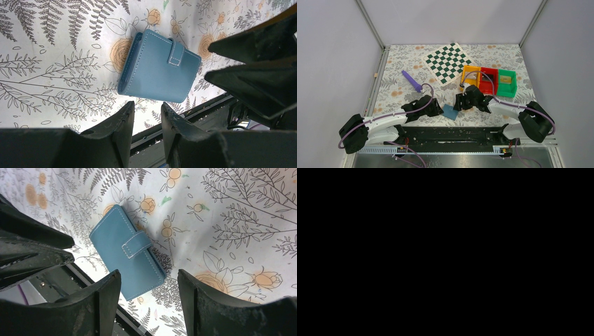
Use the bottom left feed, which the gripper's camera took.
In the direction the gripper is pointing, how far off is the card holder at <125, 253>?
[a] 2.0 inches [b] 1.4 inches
b
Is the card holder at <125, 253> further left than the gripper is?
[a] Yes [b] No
a
